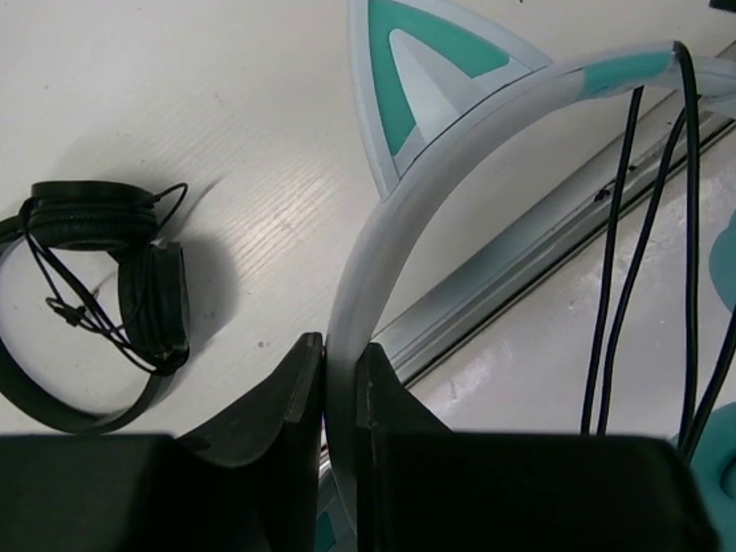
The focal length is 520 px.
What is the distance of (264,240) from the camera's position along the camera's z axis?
348 millimetres

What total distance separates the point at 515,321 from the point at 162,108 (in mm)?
270

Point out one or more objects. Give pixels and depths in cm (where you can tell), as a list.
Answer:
- black cable (641,246)
- cat ear (423,60): 12.7 cm

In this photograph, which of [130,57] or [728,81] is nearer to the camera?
[728,81]

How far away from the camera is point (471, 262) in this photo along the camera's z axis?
35.1 cm

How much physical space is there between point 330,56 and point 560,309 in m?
0.222

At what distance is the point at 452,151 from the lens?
12.5cm

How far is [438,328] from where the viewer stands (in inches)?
14.02

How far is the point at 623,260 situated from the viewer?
0.342 m

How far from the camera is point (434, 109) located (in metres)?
0.128

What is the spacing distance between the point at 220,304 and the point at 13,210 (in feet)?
0.495

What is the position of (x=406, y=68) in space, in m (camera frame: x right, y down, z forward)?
(0.009, -0.050, 0.127)

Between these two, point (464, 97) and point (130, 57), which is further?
point (130, 57)

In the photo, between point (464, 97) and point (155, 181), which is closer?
point (464, 97)

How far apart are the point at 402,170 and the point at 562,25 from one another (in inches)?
10.60

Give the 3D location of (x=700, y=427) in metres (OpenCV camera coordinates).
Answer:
(0.114, 0.052, 0.177)

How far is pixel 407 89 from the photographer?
0.127 m

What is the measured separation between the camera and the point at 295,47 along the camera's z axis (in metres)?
0.333
